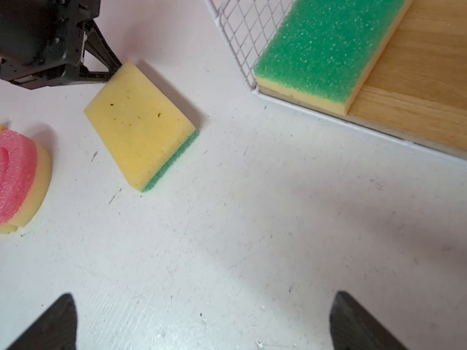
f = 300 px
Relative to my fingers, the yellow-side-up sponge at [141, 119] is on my left.
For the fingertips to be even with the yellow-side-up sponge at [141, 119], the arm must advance 18.6 cm.
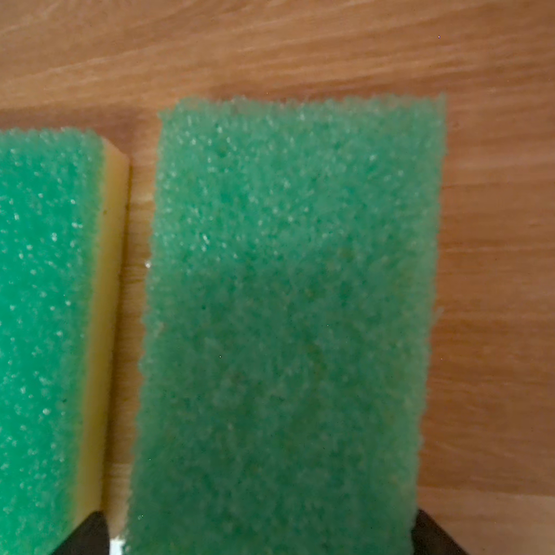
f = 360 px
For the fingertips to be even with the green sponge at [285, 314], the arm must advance 1.2 cm.
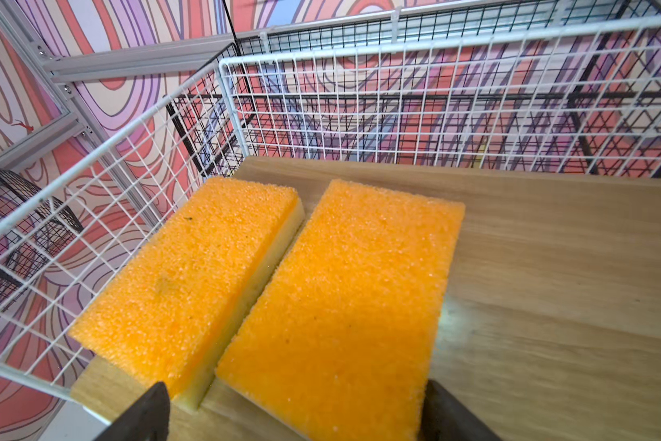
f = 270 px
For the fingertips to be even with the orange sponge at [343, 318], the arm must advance 1.9 cm.
